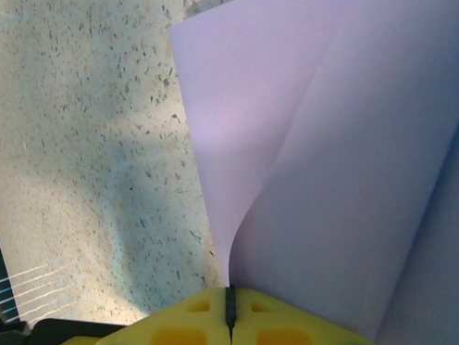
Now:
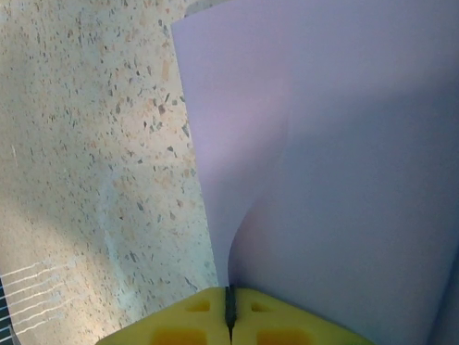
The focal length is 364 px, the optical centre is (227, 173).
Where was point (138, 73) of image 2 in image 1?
[144, 54]
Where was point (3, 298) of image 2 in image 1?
[11, 299]
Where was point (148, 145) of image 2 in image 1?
[155, 116]
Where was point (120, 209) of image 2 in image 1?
[130, 180]
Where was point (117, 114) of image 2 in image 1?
[125, 93]
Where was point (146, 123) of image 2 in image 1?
[153, 97]
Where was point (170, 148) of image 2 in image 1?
[174, 116]
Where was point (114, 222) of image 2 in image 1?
[124, 194]
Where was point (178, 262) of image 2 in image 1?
[183, 218]
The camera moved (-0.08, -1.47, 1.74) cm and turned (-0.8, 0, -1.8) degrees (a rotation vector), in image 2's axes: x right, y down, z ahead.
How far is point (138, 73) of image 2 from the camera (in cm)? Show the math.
In image 1: (144, 54)
Lens distortion: small
Without the rotation = (144, 54) rotated by (0.8, 0, 1.8) degrees = (147, 46)
Disparity in y = 46 - 73 = -27 px
Pixels from centre = 46 - 173 = -127 px
Depth = (focal length · move down - pixels from centre · move ahead) / disparity = (364 · (-1.47) - (-127) · 1.74) / (-27) = (-535.08 - (-220.98)) / (-27) = -314.1 / (-27) = 11.6 cm
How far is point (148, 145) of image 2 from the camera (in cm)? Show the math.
In image 1: (155, 116)
Lens distortion: small
Without the rotation = (155, 116) rotated by (0.8, 0, 1.8) degrees = (157, 109)
Disparity in y = 109 - 145 = -36 px
Pixels from centre = 109 - 173 = -64 px
Depth = (focal length · move down - pixels from centre · move ahead) / disparity = (364 · (-1.47) - (-64) · 1.74) / (-36) = (-535.08 - (-111.36)) / (-36) = -423.72 / (-36) = 11.8 cm
